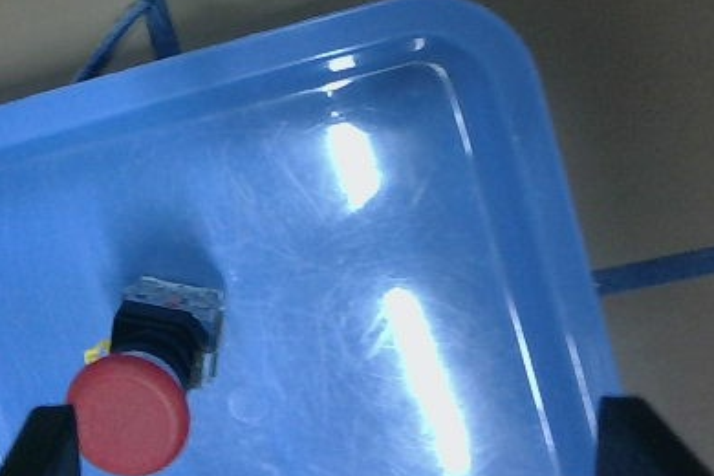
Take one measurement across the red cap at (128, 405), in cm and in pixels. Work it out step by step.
Real size ≈ 3.8 cm
Endpoints: (115, 354), (146, 472)
Size in the image = √((146 - 115)² + (472 - 354)²) = 122 px
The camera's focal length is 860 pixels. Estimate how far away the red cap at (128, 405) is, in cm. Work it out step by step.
Distance = focal length · real size / size in the image = 860 · 3.8 / 122 = 26.8 cm
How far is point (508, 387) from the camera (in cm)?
33.8
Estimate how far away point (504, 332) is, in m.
0.334
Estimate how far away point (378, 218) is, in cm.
32.9
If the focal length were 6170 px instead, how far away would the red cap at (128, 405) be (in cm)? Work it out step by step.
Distance = focal length · real size / size in the image = 6170 · 3.8 / 122 = 192.2 cm
